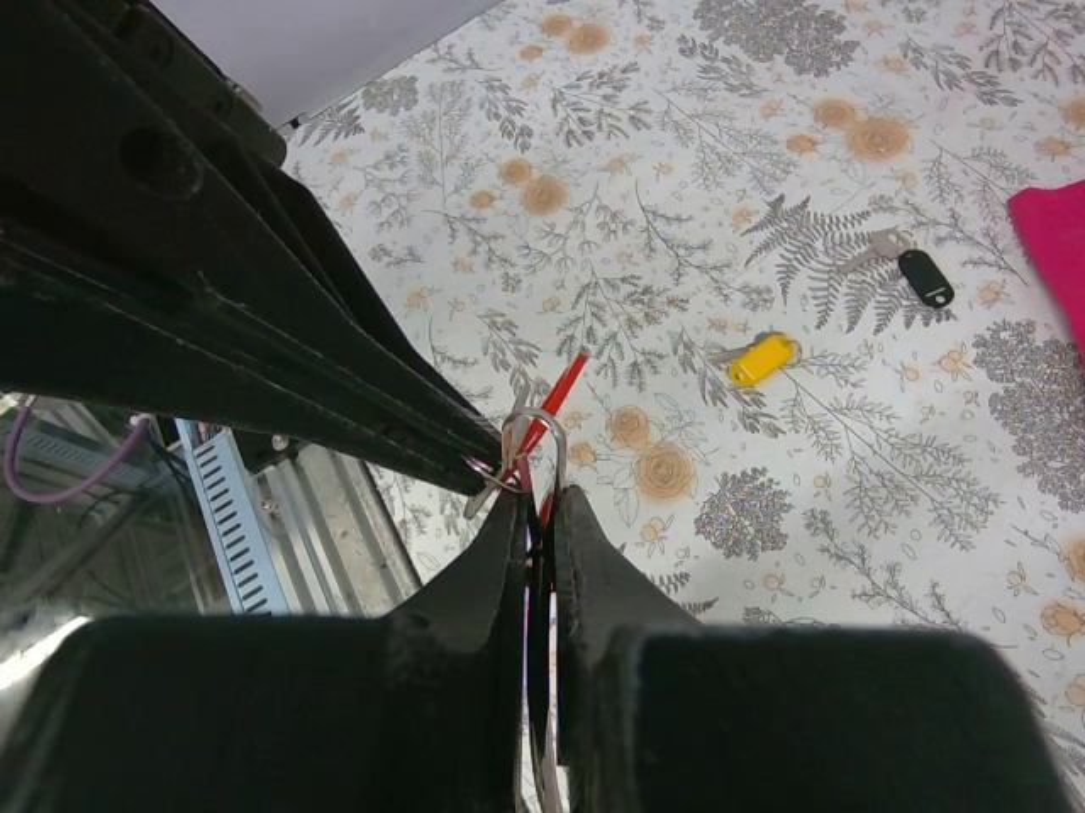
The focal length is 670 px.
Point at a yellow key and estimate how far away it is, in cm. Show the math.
Position in the image: (773, 351)
Endpoints: (733, 380), (790, 340)
Size in the image = sqrt((790 - 733)**2 + (380 - 340)**2) = 70 px
Real size ~ 4.8 cm
Depth = focal length * real size / size in the image = 670 * 4.8 / 70 = 45.9 cm
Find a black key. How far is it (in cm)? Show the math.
Position in the image: (918, 266)
Endpoints: (906, 252), (945, 305)
Size in the image = sqrt((945 - 906)**2 + (305 - 252)**2) = 66 px
Real size ~ 4.6 cm
Depth = focal length * real size / size in the image = 670 * 4.6 / 66 = 46.7 cm
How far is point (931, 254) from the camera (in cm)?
46.4
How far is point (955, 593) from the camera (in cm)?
38.3
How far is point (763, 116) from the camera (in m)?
0.540
